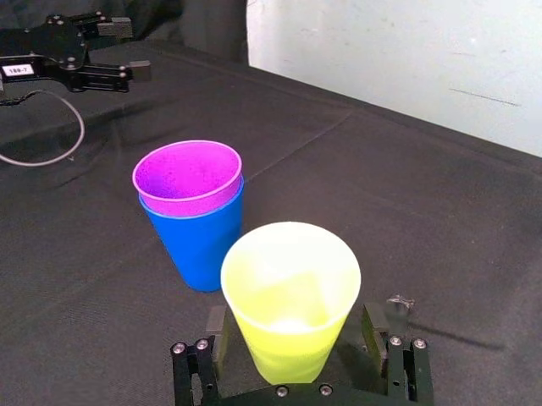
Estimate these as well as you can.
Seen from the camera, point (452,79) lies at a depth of 24.9 inches.
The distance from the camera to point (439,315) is 8.9 inches.
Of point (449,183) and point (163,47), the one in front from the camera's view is point (449,183).
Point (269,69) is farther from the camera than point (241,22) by 7.2 inches.
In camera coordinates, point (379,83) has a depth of 29.3 inches.
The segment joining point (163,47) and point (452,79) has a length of 23.5 inches.
